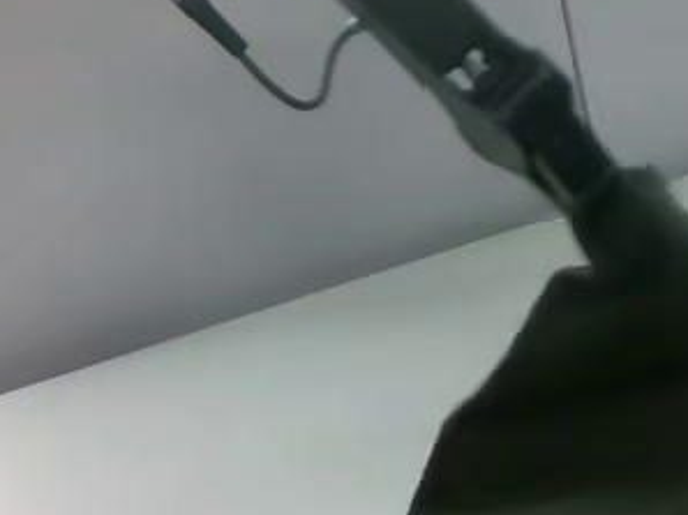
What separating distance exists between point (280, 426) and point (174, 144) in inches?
8.52

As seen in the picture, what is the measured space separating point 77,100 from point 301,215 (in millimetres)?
142

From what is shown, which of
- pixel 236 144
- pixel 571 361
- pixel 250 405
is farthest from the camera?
pixel 236 144

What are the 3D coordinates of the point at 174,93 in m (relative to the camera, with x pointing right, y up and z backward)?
(-0.095, 0.092, -0.798)

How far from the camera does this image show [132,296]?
82.8 cm

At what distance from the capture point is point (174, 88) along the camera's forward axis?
79.7 centimetres

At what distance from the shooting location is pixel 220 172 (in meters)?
0.81

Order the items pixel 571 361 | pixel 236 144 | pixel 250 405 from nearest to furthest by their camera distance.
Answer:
pixel 571 361 < pixel 250 405 < pixel 236 144

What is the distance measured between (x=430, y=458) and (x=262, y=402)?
14.9 cm

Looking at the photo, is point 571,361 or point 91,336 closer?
point 571,361

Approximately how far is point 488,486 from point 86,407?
11.00 inches

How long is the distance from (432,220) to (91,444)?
25.5cm

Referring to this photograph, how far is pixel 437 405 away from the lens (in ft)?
2.08

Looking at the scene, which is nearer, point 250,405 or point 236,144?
point 250,405

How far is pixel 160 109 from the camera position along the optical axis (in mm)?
799

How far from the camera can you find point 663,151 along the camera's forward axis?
85.2 cm

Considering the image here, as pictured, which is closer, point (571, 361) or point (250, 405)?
point (571, 361)

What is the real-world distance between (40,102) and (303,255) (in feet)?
0.56

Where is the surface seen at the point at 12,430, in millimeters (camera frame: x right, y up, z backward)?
(-171, -90, -742)

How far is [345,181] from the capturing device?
826mm

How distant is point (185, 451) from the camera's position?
661 mm

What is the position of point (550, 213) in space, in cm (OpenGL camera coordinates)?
(12.7, 2.7, -85.0)

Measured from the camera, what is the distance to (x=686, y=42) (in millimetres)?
836
